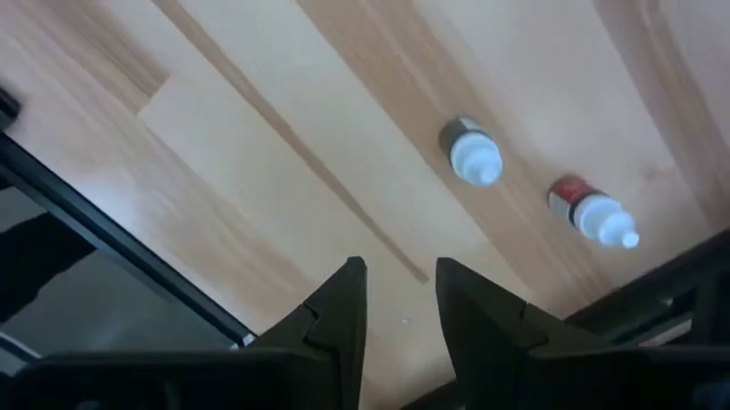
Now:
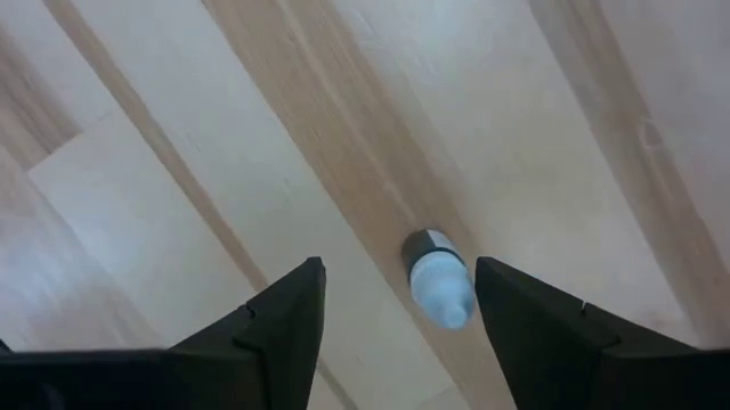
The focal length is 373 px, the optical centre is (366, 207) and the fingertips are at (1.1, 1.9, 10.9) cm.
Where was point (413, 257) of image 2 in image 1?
[450, 140]
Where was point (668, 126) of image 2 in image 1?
out of view
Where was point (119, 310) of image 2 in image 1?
[225, 214]
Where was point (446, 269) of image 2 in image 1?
[477, 145]
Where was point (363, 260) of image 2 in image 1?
[408, 150]
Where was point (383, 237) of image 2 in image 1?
[423, 129]
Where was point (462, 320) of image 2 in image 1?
[494, 177]
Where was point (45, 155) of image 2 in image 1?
[147, 99]
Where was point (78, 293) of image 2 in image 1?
[193, 205]
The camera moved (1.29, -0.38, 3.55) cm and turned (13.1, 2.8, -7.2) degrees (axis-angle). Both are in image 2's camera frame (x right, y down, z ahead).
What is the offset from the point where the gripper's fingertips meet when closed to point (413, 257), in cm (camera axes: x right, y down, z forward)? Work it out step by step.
In image 1: (450, 140)
Lens distortion: small
With the camera's turn undone = (450, 140) rotated by (-13.1, -2.8, 7.2) degrees = (432, 236)
Parallax in y = 236 - 257 = -21 px
Pixels from centre = 236 - 207 = 29 px
Depth = (focal length · move down - pixels from centre · move ahead) / parallax = (373 · (-0.38) - 29 · 3.55) / (-21) = (-141.74 - 102.95) / (-21) = -244.69 / (-21) = 11.7 cm
Right of the camera = (x - centre x) · depth / focal length = (413 - 366) · 11.7 / 373 = 1.5 cm
Down from the camera = (y - centre y) · depth / focal length = (257 - 207) · 11.7 / 373 = 1.6 cm
From the fingertips = (right, down, depth) - fingertips = (1.5, 1.6, 11.7) - (1.1, 1.9, 10.9) = (0.4, -0.3, 0.8) cm
Is that point where the fingertips would close? maybe
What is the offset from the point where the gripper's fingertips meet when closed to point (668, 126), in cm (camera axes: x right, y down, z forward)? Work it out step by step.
In image 1: out of view, so can't triangulate
Estimated depth ≈ 12.6 cm
Right of the camera = (x - centre x) · depth / focal length = (668 - 366) · 12.6 / 373 = 10.2 cm
Down from the camera = (y - centre y) · depth / focal length = (126 - 207) · 12.6 / 373 = -2.7 cm
From the fingertips = (right, down, depth) - fingertips = (10.2, -2.7, 12.6) - (1.1, 1.9, 10.9) = (9.1, -4.6, 1.7) cm
Is that point where the fingertips would close? no
